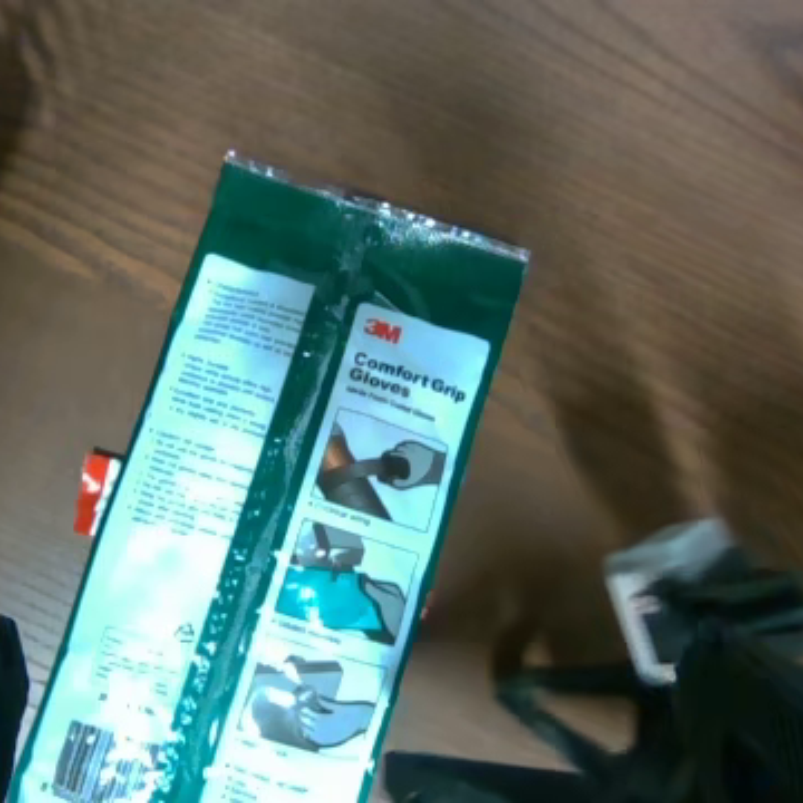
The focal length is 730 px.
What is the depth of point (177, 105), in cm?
34.0
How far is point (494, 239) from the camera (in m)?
0.345
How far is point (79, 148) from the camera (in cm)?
33.2
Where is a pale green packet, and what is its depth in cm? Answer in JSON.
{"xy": [224, 681], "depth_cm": 28.5}
